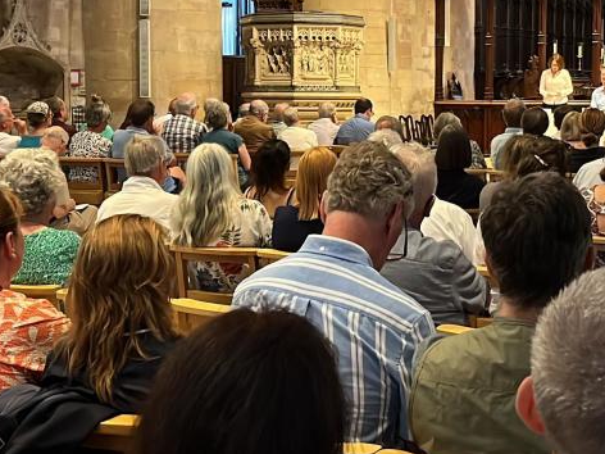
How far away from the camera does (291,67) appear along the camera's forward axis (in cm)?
1476

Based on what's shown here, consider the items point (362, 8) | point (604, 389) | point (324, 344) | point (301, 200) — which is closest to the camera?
point (604, 389)

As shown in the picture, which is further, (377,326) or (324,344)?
(377,326)

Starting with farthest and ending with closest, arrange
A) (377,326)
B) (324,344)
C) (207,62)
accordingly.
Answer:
(207,62) → (377,326) → (324,344)

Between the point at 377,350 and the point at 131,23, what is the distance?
36.7ft

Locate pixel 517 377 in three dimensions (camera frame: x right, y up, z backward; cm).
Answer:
(41, -29, -245)

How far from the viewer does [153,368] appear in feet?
8.99

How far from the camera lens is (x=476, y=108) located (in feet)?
56.8

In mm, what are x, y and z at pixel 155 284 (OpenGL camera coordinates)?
(-314, -123, -2820)

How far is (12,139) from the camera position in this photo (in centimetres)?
916

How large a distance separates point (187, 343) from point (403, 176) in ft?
5.80

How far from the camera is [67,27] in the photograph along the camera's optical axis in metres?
18.6

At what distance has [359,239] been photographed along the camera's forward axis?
3.34 m

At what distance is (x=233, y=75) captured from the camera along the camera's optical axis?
1861 centimetres

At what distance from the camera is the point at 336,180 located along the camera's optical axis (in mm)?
3403

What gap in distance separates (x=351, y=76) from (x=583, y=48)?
8385 millimetres

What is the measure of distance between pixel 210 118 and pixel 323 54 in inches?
228

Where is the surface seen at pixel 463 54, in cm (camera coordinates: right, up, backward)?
(237, 255, -1890)

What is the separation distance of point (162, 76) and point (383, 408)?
1117cm

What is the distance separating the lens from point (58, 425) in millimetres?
2581

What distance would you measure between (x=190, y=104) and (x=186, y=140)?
0.35m

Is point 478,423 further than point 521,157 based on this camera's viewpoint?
No

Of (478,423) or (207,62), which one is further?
(207,62)
